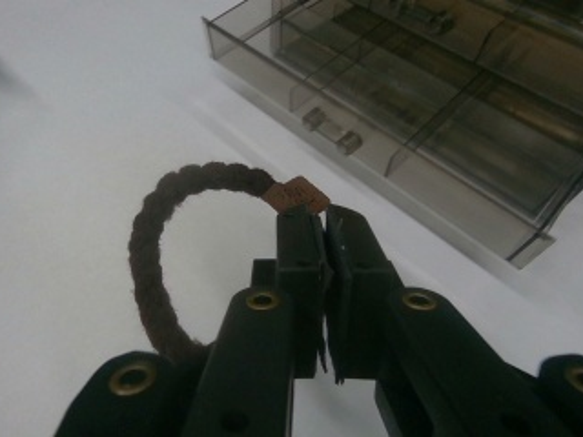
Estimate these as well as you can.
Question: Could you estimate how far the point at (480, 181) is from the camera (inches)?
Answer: 9.9 in

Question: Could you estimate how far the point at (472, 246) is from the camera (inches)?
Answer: 9.2 in

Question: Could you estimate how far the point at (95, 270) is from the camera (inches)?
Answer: 8.6 in

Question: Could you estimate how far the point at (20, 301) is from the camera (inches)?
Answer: 8.1 in

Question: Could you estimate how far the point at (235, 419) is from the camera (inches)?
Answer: 1.9 in

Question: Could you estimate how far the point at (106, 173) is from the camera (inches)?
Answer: 10.0 in

